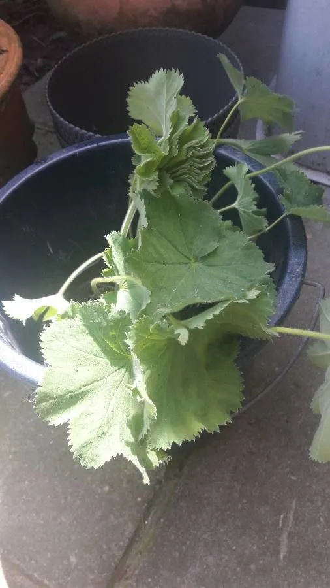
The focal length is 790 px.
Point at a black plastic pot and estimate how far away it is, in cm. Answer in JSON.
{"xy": [128, 64], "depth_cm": 94.7}
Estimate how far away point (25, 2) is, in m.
1.276
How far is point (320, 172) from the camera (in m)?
0.921
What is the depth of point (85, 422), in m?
0.558
